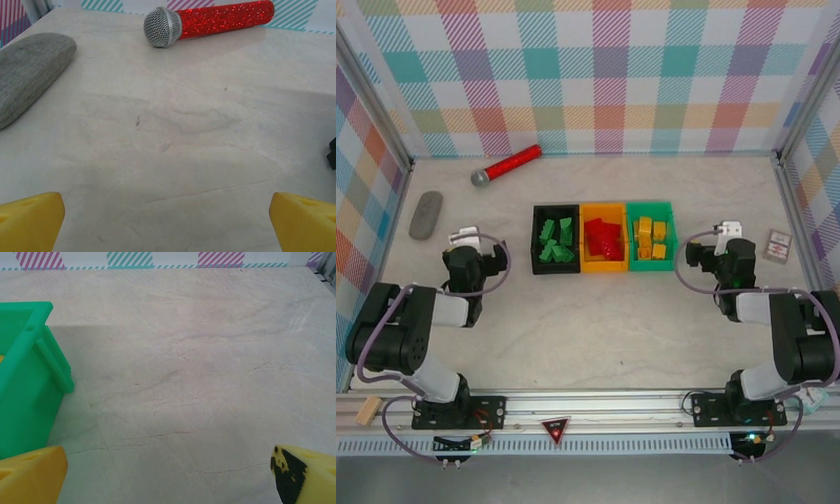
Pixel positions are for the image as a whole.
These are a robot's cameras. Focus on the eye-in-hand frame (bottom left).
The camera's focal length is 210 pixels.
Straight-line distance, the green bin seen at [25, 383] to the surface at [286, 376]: 233 millimeters.
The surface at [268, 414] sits 186 millimeters from the camera.
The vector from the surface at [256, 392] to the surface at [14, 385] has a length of 198 millimeters.
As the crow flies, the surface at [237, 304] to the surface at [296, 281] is 129 millimeters.
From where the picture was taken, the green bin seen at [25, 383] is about 138 millimeters away.
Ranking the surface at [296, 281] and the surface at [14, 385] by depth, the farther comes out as the surface at [296, 281].
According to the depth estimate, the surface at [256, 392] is 202 millimeters from the camera.
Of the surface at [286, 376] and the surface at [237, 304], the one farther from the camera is the surface at [237, 304].
